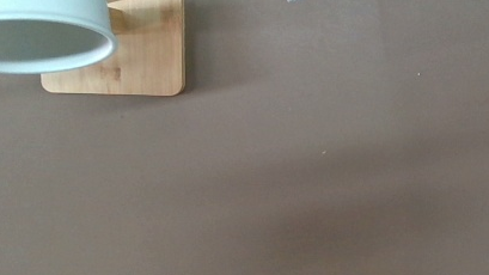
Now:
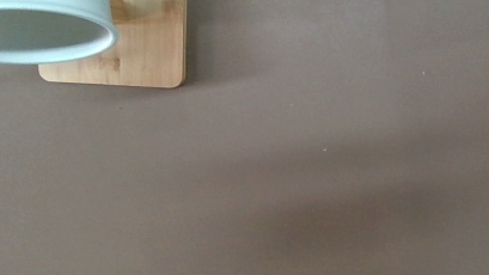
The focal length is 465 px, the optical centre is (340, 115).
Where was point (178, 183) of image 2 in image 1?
[180, 189]
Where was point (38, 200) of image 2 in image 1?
[43, 209]
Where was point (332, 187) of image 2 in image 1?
[332, 189]
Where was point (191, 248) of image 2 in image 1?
[195, 253]
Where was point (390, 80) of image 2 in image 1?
[386, 82]
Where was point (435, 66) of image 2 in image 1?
[430, 67]
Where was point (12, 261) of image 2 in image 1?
[18, 270]
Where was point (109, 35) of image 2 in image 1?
[109, 43]
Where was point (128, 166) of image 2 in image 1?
[130, 174]
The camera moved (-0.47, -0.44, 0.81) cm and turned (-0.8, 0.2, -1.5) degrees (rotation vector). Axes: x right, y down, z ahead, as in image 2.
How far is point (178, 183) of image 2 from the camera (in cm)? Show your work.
Match in image 1: (180, 189)
Lens distortion: small
With the camera's turn undone = (180, 189) rotated by (0.8, -0.2, 1.5) degrees = (177, 178)
Parallax in y = 178 − 183 = -5 px, too small to triangulate
Estimated depth ≈ 54.2 cm
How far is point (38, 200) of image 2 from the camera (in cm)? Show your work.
Match in image 1: (43, 209)
Lens distortion: small
With the camera's turn undone = (43, 209) rotated by (0.8, -0.2, 1.5) degrees = (39, 195)
Parallax in y = 195 − 200 = -5 px, too small to triangulate
Estimated depth ≈ 54.1 cm
